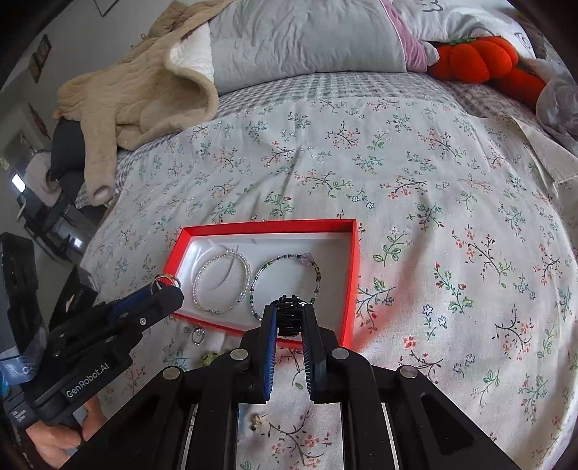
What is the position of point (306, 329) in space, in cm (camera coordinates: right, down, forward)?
(0.8, 4.0, 8.9)

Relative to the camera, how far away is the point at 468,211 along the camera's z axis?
0.188 m

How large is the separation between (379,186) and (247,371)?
237 millimetres

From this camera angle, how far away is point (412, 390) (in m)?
0.050

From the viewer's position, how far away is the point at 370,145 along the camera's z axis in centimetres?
31.0

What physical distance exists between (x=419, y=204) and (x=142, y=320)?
10.67 inches

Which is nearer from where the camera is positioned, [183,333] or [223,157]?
[183,333]

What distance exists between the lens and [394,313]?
0.529 ft

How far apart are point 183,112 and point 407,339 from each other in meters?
0.692

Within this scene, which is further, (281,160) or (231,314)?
(281,160)

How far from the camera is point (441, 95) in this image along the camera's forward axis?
0.323 metres

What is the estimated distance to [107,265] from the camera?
32.1 centimetres

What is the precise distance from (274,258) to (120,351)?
0.445 feet

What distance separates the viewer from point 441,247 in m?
0.177

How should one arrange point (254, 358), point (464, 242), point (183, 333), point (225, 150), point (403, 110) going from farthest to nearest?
1. point (225, 150)
2. point (403, 110)
3. point (183, 333)
4. point (464, 242)
5. point (254, 358)

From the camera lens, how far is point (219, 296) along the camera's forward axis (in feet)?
0.603

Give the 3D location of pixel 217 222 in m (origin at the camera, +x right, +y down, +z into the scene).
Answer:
(-0.094, -0.017, 0.283)

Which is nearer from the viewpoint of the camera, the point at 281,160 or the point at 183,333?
the point at 183,333

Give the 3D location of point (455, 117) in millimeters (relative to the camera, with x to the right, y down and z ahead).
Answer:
(285, -212, 268)

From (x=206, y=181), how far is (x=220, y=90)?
445mm

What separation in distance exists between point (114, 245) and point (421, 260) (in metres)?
0.492

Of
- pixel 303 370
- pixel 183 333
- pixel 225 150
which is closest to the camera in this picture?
pixel 303 370

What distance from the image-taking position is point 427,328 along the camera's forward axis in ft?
0.472
